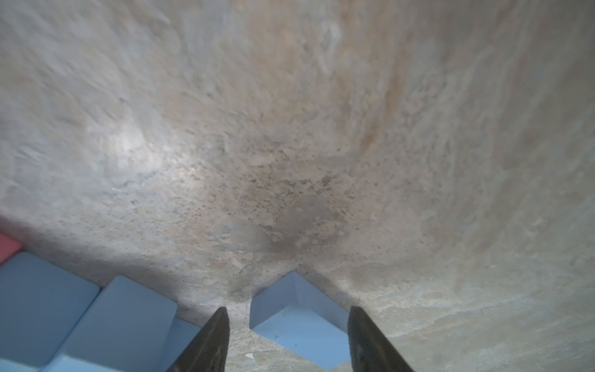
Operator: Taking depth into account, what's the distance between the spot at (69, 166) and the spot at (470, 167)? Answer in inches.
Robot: 5.5
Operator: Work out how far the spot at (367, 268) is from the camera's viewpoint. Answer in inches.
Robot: 4.0
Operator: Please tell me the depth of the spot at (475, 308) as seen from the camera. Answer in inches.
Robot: 5.0
